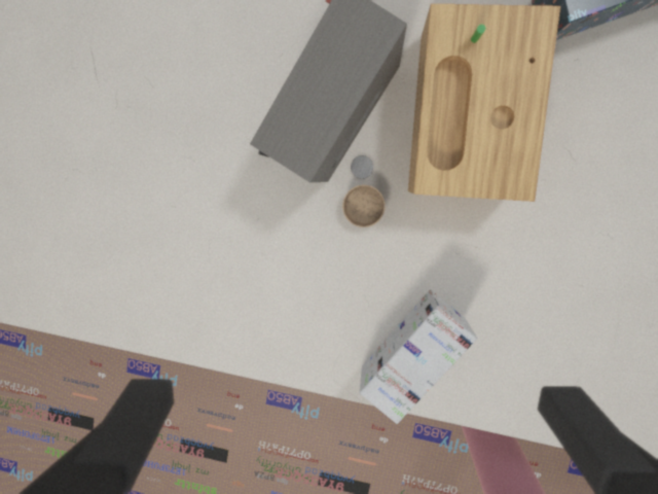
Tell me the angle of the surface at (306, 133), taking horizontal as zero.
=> 0°
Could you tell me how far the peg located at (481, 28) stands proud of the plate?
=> 2.1cm
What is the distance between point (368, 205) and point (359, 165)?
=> 3.6cm
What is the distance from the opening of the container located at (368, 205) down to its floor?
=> 1.3cm
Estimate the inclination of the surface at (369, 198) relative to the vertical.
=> 90°
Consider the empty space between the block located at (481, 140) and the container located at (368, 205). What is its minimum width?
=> 2.2cm
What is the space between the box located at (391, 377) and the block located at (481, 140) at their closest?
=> 8.6cm
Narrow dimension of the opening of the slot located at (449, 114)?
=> 2.6cm
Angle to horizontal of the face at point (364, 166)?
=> 0°
